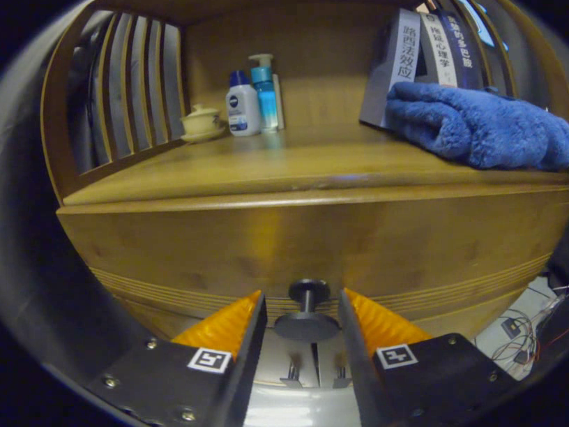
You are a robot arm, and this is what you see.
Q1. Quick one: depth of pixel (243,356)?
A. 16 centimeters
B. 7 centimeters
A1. B

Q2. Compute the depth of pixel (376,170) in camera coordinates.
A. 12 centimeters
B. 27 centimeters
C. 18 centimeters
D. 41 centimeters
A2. A

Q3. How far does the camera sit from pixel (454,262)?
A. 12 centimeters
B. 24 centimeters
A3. A

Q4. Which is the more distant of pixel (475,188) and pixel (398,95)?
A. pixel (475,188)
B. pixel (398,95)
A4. B

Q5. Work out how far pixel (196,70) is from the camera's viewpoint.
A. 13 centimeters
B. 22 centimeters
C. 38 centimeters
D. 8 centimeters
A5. C

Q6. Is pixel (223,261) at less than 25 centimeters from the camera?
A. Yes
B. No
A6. A

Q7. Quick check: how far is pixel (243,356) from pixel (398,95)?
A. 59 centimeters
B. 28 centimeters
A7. B

